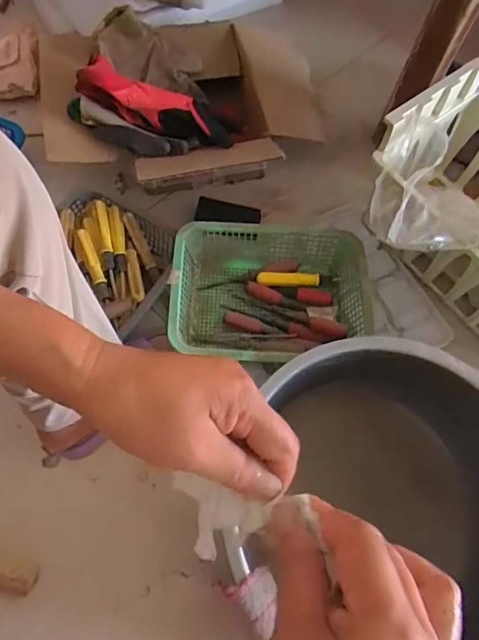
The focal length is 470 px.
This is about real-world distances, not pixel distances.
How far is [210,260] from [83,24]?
63.1 cm

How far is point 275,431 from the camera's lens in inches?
9.46

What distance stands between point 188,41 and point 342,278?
0.540 metres

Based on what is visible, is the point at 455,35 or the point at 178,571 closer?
the point at 178,571

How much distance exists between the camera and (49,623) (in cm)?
60.3

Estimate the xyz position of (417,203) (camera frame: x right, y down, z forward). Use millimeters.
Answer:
(250, -163, 657)

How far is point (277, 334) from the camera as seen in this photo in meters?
0.705

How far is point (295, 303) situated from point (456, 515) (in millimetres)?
361

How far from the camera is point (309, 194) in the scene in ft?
2.836

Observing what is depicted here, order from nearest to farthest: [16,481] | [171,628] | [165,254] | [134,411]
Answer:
[134,411] < [171,628] < [16,481] < [165,254]

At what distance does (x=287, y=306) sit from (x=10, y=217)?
1.566 ft

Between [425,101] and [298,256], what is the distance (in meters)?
0.290

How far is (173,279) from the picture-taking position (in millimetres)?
671

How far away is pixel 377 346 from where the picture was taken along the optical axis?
605 millimetres

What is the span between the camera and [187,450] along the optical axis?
0.217 meters

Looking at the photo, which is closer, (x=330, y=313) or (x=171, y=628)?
(x=171, y=628)

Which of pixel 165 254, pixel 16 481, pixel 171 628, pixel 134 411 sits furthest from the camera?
pixel 165 254

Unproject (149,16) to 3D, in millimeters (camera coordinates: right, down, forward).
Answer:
(-170, -572, 883)

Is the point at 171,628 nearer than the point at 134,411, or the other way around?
the point at 134,411

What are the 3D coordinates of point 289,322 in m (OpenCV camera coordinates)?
(0.076, 0.003, 0.718)

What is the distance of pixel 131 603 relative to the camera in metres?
0.608

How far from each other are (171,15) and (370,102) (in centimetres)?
43.8

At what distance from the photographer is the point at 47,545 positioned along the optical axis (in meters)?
0.637
